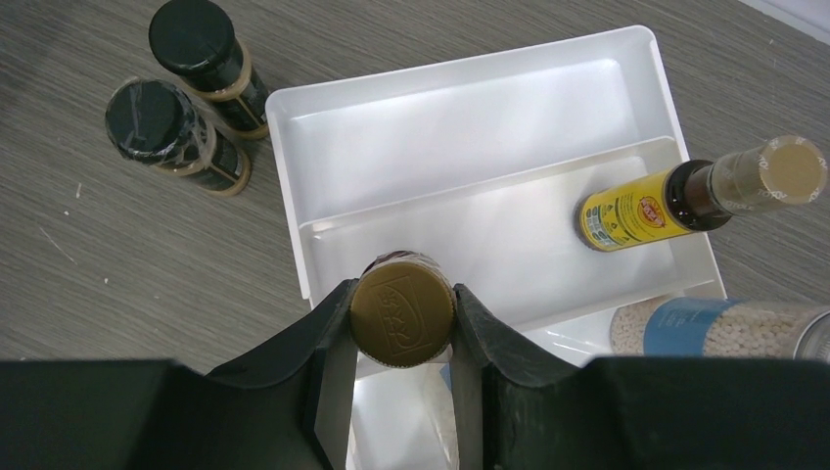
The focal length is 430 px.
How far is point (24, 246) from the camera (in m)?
0.290
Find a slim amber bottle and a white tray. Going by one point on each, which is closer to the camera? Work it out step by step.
Slim amber bottle: at (681, 201), depth: about 20.4 cm
White tray: at (441, 157), depth: about 31.2 cm
Comparison: 20.4 < 31.2
Closer: slim amber bottle
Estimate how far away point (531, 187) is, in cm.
31.3
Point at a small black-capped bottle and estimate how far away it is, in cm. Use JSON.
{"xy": [162, 136], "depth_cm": 19.9}
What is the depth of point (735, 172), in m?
0.173
